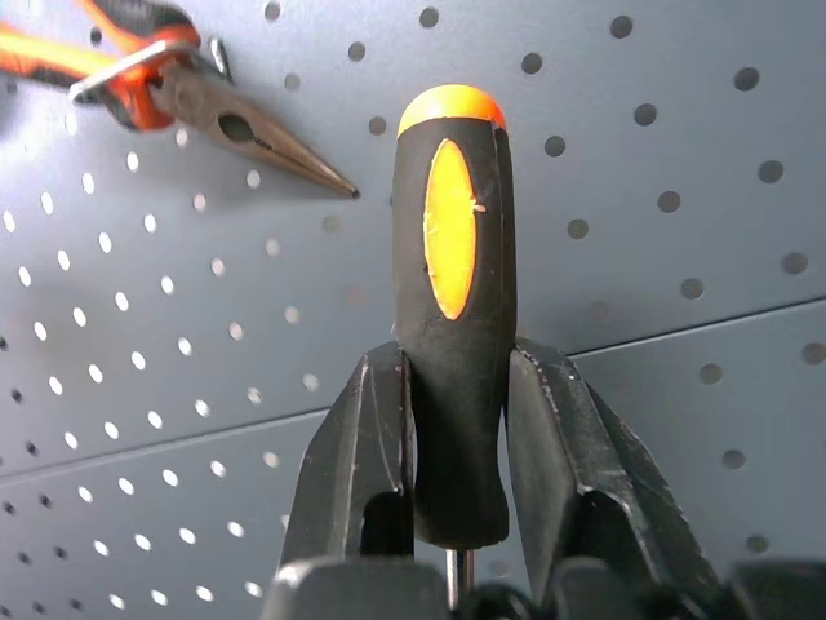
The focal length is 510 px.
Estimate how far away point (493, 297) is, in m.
0.090
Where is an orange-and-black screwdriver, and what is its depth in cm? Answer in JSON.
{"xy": [449, 296], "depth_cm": 8.9}
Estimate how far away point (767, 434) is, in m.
0.156
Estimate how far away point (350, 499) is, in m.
0.062
